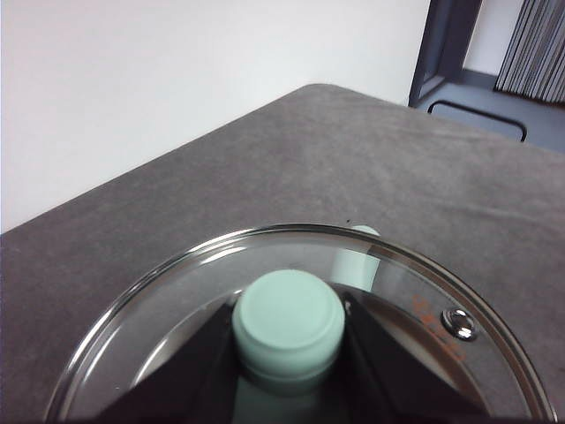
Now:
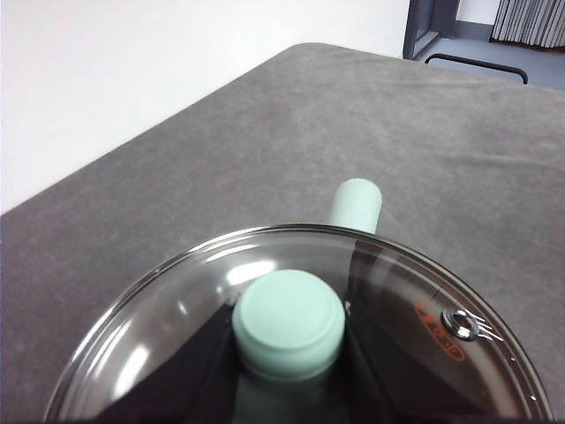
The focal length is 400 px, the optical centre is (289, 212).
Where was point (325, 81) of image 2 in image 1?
[334, 122]
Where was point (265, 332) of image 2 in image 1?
moved
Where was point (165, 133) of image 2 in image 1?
[181, 159]
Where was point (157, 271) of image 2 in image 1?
moved
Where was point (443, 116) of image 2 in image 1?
[443, 166]
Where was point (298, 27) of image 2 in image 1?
[313, 69]
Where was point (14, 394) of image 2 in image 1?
[24, 399]
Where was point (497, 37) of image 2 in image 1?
[500, 87]
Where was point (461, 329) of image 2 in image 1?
moved
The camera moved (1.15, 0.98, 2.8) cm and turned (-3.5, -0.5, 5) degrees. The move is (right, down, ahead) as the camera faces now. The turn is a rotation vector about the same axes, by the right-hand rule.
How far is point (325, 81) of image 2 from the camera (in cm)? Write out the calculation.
In image 1: (334, 122)
Lens distortion: small
With the camera's turn undone = (334, 122) rotated by (3.5, 0.5, -5) degrees = (329, 92)
Disparity in y = 92 - 81 = 11 px
Pixels from centre = 92 - 212 = -120 px
Depth = (focal length * move down - pixels from centre * move ahead) / disparity = (400 * 0.98 - (-120) * 2.8) / 11 = (392 - (-336)) / 11 = 728 / 11 = 66.2 cm
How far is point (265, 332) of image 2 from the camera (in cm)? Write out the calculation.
In image 1: it moved, so can't triangulate
Depth by eye ≈ 10.1 cm
